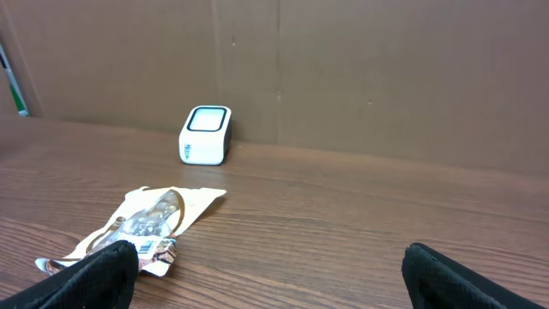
- is the barcode located at x=146, y=247 more right than the gripper fingers
A. Yes
B. No
- B
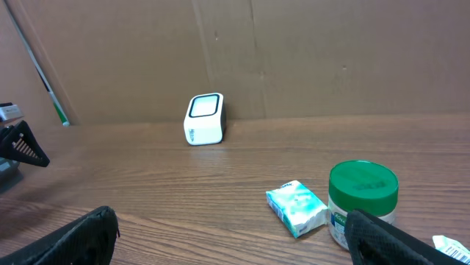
- is the barcode located at x=452, y=251 more right than the gripper fingers
A. Yes
B. No
- A
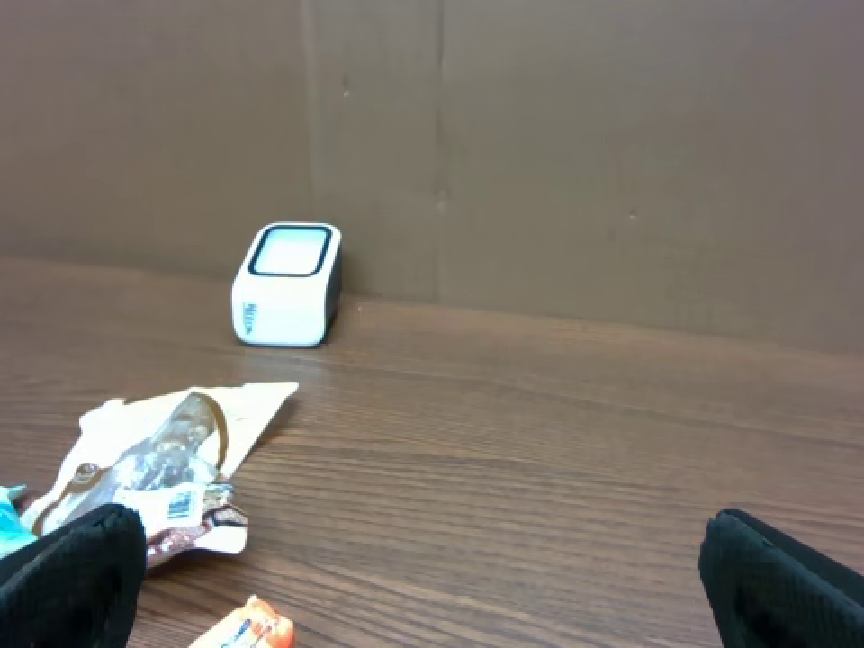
- is the barcode located at x=182, y=503 more right than the gripper fingers
A. Yes
B. No
- B
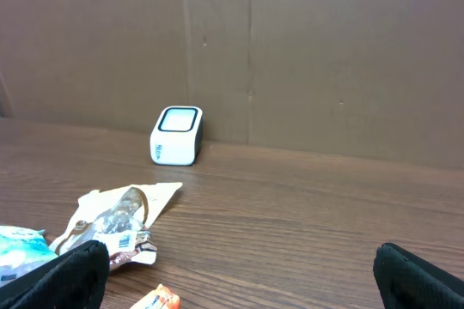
- is the orange packet located at x=162, y=295 more right than the gripper fingers
A. No
B. Yes
- A
